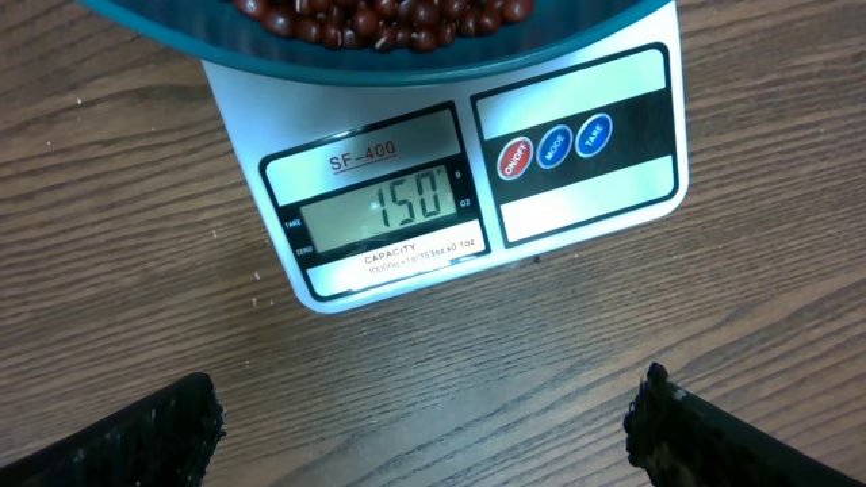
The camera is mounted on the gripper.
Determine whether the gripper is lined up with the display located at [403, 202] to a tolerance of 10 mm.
No

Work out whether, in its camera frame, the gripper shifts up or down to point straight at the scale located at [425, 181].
Go up.

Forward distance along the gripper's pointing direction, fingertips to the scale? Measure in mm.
77 mm more.

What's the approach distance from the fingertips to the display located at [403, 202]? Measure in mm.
Roughly 75 mm.

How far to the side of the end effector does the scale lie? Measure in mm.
3 mm left, more or less.

